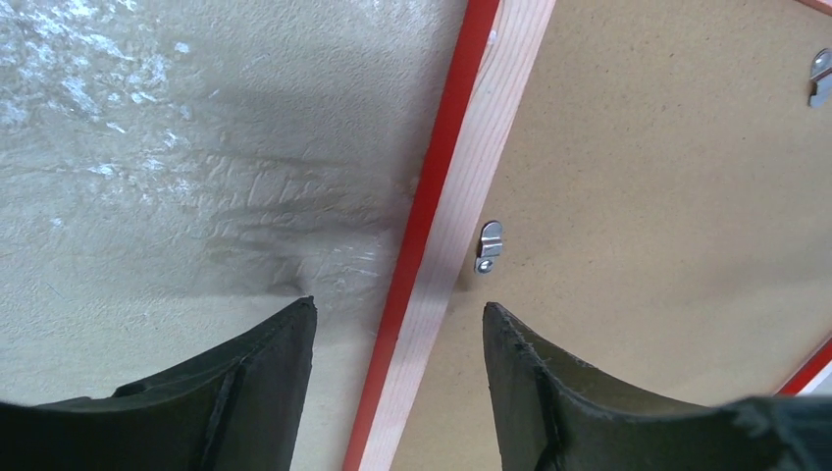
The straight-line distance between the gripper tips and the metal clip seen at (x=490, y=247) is 1.5 inches.
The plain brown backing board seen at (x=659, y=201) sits 6.6 inches from the camera.
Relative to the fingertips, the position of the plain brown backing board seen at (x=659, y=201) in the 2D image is higher.
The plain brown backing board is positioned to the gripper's right.
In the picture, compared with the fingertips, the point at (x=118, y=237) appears higher.
